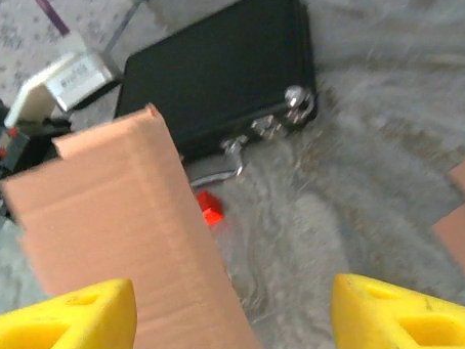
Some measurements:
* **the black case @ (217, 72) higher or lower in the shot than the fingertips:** higher
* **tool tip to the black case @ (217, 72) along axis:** 419 millimetres
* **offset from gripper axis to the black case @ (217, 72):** left 13 millimetres; down 60 millimetres
